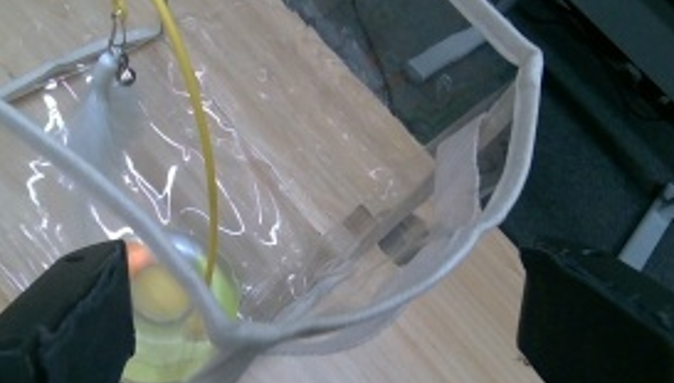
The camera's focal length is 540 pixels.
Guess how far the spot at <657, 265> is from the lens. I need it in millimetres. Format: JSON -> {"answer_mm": 1622}
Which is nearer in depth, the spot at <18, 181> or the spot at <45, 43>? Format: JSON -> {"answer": "spot at <18, 181>"}
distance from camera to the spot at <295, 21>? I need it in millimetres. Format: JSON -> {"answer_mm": 496}
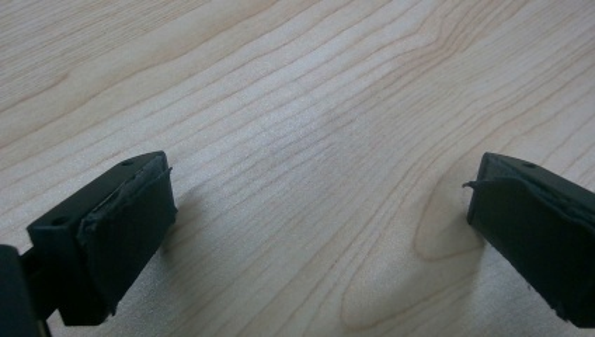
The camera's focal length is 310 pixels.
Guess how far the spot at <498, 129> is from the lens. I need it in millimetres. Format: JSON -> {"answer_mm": 130}
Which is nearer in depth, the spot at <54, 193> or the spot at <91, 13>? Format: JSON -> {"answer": "spot at <54, 193>"}
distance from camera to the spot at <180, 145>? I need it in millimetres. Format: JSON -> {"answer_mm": 125}
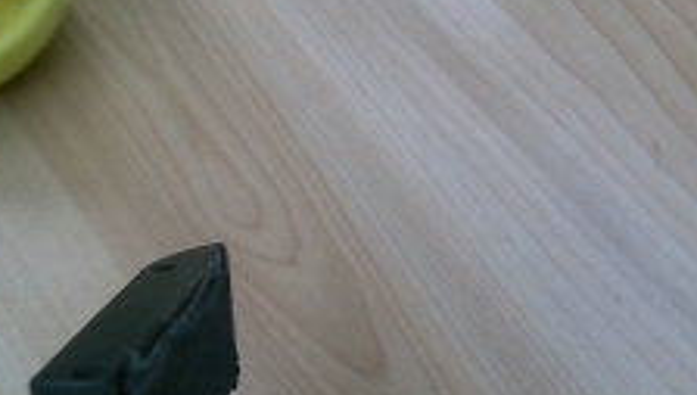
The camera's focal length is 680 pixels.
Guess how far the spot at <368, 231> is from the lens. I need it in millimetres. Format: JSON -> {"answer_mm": 182}
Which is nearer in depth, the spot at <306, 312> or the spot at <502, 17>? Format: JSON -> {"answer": "spot at <306, 312>"}
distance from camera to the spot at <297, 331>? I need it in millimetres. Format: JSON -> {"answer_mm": 173}
